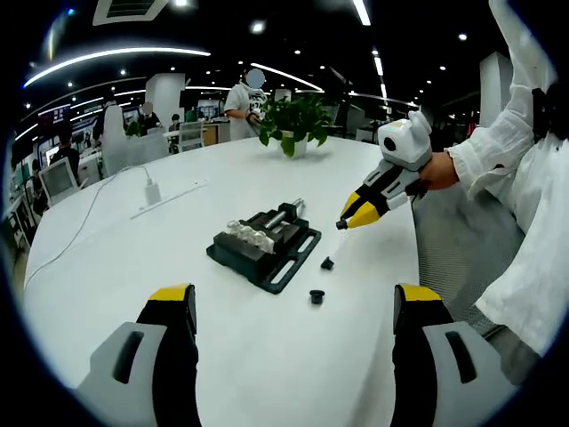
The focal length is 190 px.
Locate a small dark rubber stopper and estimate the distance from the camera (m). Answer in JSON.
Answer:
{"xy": [340, 225], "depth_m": 0.274}

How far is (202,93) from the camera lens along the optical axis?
16.219 ft

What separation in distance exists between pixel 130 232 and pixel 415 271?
55.4 cm

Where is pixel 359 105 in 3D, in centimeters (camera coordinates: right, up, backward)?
(186.7, 277.0, -431.4)

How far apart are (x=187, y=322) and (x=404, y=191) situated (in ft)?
0.942

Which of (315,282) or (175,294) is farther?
(315,282)

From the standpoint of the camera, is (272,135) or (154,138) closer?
(272,135)

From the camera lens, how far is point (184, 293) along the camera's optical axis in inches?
3.40

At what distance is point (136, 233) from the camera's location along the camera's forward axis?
289mm

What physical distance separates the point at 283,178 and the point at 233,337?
503 mm

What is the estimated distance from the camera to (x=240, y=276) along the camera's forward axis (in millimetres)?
241

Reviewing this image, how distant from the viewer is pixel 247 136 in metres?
1.616

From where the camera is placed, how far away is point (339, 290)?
22.8 centimetres

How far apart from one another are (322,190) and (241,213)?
0.810 ft

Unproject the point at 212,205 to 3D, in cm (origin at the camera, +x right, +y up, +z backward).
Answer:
(-18.3, 0.4, -41.6)

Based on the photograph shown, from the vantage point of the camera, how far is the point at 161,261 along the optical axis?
0.786 ft

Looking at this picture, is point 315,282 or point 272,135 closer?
point 315,282

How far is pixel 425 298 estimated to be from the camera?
2.90 inches
